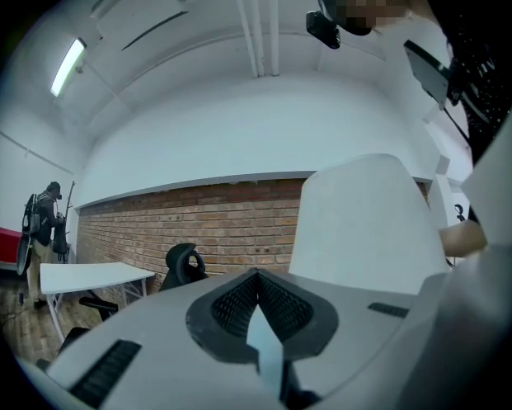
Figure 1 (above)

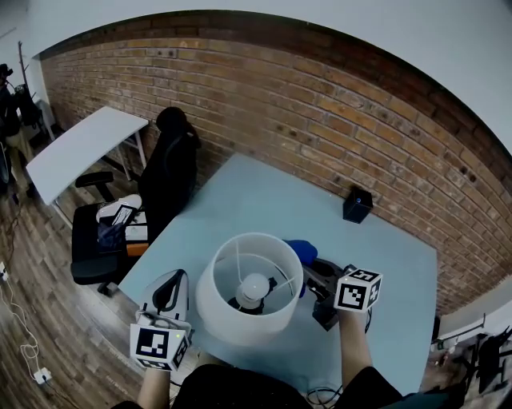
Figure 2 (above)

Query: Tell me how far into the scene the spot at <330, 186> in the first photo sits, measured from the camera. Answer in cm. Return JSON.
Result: {"value_cm": 10.8}
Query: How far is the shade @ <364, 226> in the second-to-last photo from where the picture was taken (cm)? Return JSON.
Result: {"value_cm": 7.7}
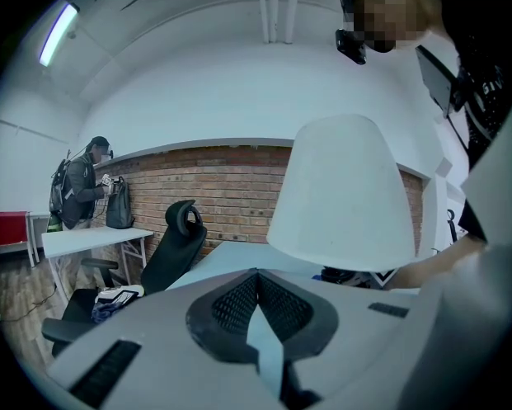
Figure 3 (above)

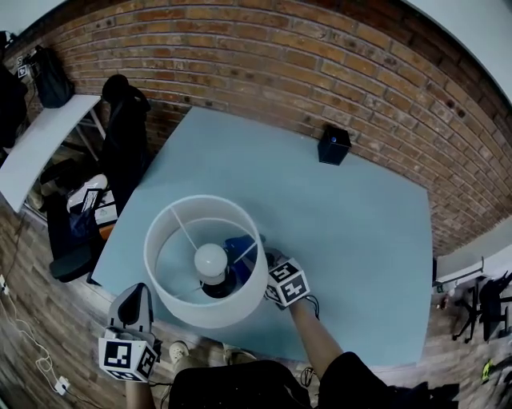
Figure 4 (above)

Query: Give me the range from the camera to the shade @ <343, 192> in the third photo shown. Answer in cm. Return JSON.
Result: {"value_cm": 10.1}
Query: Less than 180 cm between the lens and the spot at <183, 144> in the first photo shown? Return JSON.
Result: {"value": true}
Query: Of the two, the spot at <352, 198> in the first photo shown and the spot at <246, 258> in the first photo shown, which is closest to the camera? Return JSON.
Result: {"value": "spot at <352, 198> in the first photo shown"}
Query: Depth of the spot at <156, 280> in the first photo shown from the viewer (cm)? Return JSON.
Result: {"value_cm": 75.4}
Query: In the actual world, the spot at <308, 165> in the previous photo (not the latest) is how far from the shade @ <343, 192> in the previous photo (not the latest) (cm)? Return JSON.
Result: {"value_cm": 5.1}
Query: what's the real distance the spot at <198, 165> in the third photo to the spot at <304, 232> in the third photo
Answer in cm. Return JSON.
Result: {"value_cm": 95.3}
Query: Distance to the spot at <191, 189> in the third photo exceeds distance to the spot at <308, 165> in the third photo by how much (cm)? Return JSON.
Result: {"value_cm": 73.7}
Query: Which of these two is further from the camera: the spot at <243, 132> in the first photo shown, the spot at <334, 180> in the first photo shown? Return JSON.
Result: {"value": "spot at <243, 132> in the first photo shown"}
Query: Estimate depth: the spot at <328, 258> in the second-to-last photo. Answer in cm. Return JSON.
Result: {"value_cm": 9.5}
